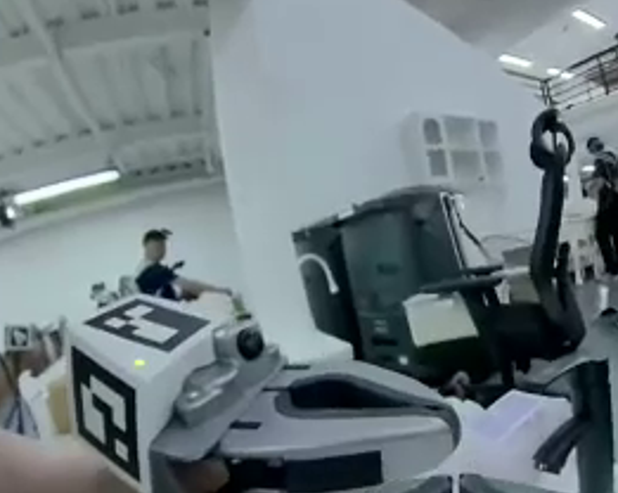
pixel (x=391, y=69) observed depth	2.87 m
pixel (x=588, y=252) camera depth	3.14 m
far object pixel (x=342, y=252) vs pixel (x=550, y=297)	pixel (x=342, y=252)
pixel (x=275, y=188) distance to camera	1.89 m
